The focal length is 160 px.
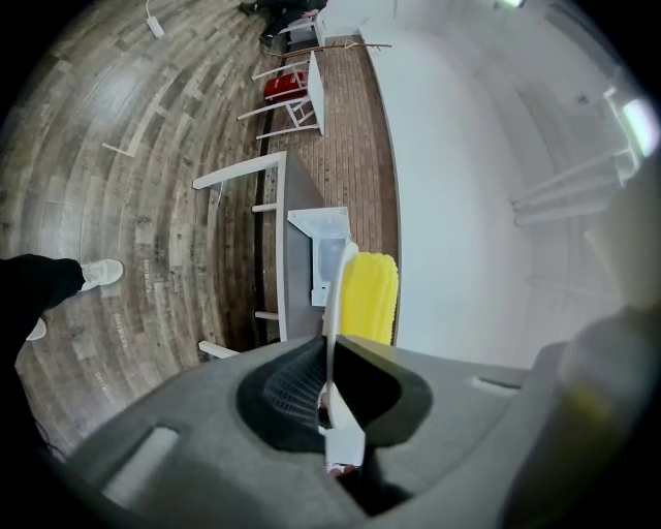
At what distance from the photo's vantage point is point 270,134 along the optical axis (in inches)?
53.77

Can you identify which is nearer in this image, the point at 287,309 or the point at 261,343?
the point at 287,309

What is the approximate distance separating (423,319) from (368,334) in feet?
4.577

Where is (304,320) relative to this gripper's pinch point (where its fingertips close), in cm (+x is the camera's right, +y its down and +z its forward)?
(-15.6, 27.1, 72.9)

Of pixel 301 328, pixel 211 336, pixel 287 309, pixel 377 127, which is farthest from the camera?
pixel 377 127

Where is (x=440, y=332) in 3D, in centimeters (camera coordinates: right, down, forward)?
(99.9, 62.8, 117.8)

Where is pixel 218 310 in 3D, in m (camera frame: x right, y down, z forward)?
(-0.889, 0.376, 1.054)

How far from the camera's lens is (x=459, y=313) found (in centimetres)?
114.4

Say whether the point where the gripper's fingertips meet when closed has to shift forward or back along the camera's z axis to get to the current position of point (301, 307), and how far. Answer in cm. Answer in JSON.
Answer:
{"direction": "forward", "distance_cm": 69.2}

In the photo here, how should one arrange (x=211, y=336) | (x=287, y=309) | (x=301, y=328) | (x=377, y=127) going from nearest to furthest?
(x=287, y=309) < (x=301, y=328) < (x=211, y=336) < (x=377, y=127)

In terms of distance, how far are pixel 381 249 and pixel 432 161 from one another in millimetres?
960

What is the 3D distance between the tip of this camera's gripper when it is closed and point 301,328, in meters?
0.760

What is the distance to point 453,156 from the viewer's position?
1.080 meters

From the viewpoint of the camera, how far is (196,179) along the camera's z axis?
0.784m

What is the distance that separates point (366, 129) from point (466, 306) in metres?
2.012

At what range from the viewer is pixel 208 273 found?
975 mm

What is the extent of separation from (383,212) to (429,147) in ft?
2.619

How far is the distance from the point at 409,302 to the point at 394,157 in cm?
129.7

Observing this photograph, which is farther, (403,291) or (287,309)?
(403,291)

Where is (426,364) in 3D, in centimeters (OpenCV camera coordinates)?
(4.7, 4.9, 6.1)

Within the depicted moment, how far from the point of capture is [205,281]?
94.6 centimetres

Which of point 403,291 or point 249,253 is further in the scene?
point 249,253

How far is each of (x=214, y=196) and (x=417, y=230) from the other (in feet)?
5.427

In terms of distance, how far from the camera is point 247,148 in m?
1.266

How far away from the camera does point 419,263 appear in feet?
3.910

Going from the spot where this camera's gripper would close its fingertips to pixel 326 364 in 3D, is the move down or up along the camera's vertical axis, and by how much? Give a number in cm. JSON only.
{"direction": "down", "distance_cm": 1.9}

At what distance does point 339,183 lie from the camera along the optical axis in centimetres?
139.5
